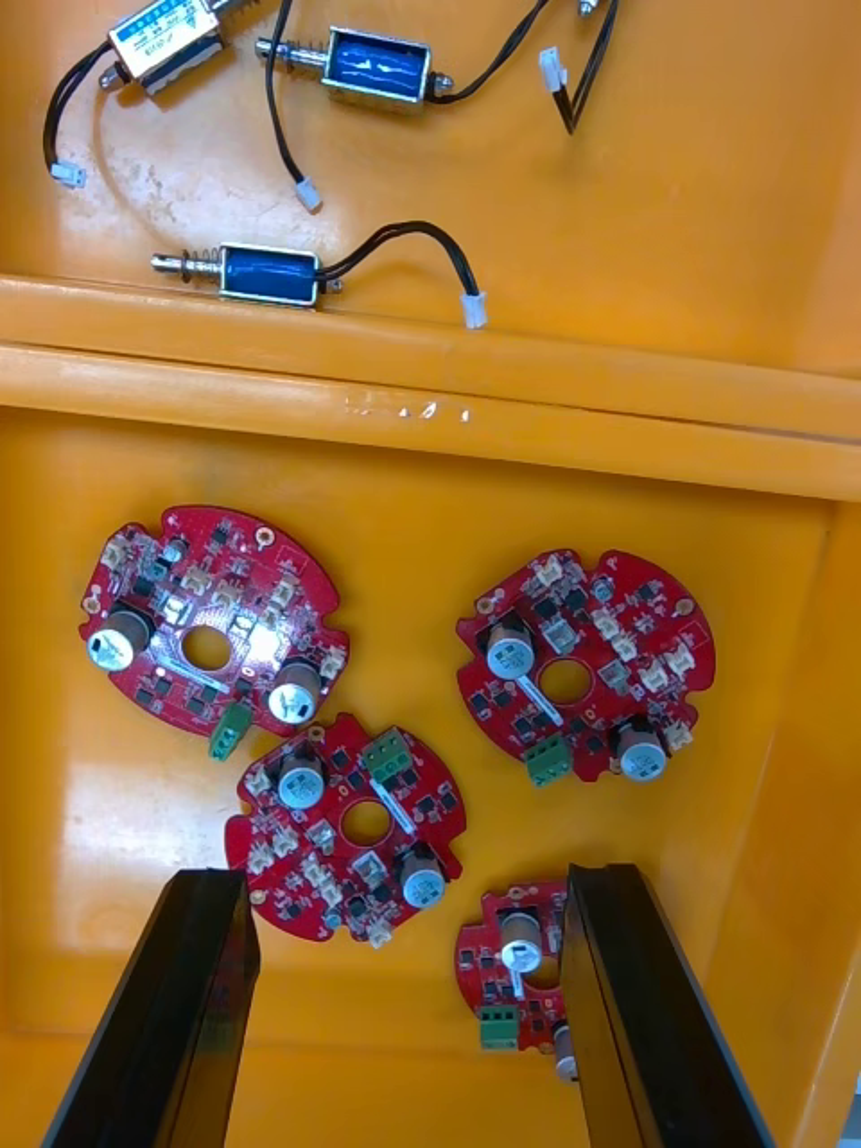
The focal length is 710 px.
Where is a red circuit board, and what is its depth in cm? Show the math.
Location: (646, 616)
Endpoints: (466, 701), (705, 619)
Size in the image = √((705 − 466)² + (701 − 619)²) = 253 px
Physical size ≈ 9.0 cm
Distance from the camera = focal length × physical size ÷ size in the image = 710 × 9.0 ÷ 253 = 25.3 cm
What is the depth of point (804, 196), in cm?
22.7
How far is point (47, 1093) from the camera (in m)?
0.280
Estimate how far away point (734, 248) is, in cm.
23.0
